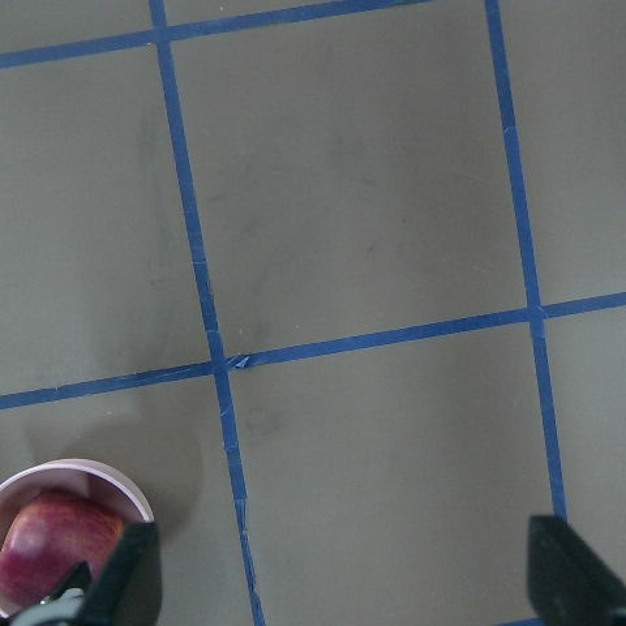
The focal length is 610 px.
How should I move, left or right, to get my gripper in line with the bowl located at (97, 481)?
left
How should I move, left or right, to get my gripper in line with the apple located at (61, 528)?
left
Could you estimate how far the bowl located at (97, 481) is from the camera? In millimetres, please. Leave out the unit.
429
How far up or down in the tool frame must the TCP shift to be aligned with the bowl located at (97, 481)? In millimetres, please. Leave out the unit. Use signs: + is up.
-88
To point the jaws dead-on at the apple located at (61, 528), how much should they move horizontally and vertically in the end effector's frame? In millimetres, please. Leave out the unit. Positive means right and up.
[-163, -102]
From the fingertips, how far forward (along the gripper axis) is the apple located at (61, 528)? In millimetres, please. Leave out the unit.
216
